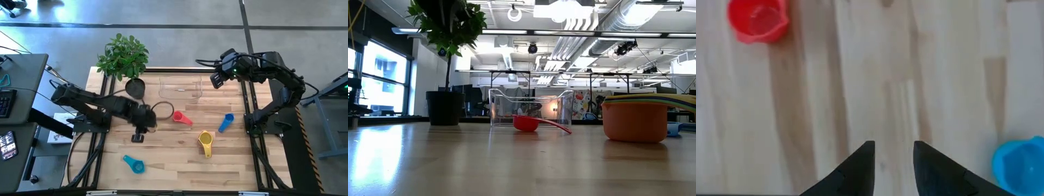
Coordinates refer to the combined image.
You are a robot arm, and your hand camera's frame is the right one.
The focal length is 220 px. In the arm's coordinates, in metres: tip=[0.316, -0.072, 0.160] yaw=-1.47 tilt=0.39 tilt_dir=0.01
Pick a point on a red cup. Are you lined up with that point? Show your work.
Red cup: at (758, 12)
Spot straight below the gripper: (879, 133)
Gap right in the image: about -0.146 m
Gap up in the image: about 0.143 m
Image right, in the arm's axes = (cos(yaw), sin(yaw)) = (cos(-1.47), sin(-1.47)) = (0.101, -0.995)
Image up, in the arm's axes = (-sin(yaw), cos(yaw)) = (0.995, 0.101)
Move = gap right * image right + gap up * image up = -0.146 * (0.101, -0.995) + 0.143 * (0.995, 0.101) = (0.128, 0.160) m
New position = tip + move = (0.316, -0.072) + (0.128, 0.160) = (0.444, 0.088) m
Length of the move = sqrt(0.128^2 + 0.160^2) = 0.205 m
Lined up (within 0.02 m)? 0.205 >= 0.02, so no
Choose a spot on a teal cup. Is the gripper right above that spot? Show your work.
Teal cup: at (1025, 167)
Spot straight below the gripper: (879, 133)
Gap right in the image: about 0.173 m
Gap up in the image: about -0.040 m
Image right, in the arm's axes = (cos(yaw), sin(yaw)) = (cos(-1.47), sin(-1.47)) = (0.101, -0.995)
Image up, in the arm's axes = (-sin(yaw), cos(yaw)) = (0.995, 0.101)
Move = gap right * image right + gap up * image up = 0.173 * (0.101, -0.995) + (-0.040) * (0.995, 0.101) = (-0.022, -0.176) m
New position = tip + move = (0.316, -0.072) + (-0.022, -0.176) = (0.294, -0.248) m
Length of the move = sqrt((-0.022)^2 + (-0.176)^2) = 0.177 m
Lined up (within 0.02 m)? 0.177 >= 0.02, so no
